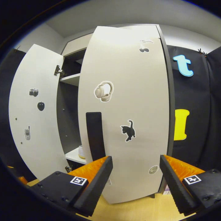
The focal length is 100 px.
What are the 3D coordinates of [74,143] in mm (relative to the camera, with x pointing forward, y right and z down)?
(552, -233, 221)

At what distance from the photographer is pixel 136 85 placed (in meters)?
0.284

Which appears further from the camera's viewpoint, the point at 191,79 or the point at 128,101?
the point at 191,79

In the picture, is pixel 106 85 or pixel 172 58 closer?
pixel 106 85

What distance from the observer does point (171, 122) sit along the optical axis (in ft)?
0.873

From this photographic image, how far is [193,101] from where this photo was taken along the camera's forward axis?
63.5cm

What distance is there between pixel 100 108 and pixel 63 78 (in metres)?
0.328

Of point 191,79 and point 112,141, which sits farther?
point 191,79

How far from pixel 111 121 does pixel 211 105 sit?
39.12 inches

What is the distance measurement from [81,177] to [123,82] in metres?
0.286

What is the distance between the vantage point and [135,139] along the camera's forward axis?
289 millimetres

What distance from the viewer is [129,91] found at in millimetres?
289

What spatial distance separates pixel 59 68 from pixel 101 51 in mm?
263

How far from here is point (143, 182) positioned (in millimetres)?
285

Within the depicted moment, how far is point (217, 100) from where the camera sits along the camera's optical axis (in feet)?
1.544

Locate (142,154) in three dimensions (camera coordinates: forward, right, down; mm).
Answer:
(285, 101, 169)

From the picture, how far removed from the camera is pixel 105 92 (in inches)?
11.95

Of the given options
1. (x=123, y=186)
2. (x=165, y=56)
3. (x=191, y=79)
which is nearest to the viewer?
(x=165, y=56)

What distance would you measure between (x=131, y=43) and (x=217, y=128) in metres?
1.017

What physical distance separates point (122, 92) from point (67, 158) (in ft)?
1.509

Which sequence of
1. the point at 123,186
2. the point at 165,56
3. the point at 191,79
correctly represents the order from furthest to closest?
1. the point at 191,79
2. the point at 123,186
3. the point at 165,56

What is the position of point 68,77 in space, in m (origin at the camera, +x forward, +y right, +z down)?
(0.444, -0.228, -0.190)

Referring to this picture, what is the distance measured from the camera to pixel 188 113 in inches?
25.74
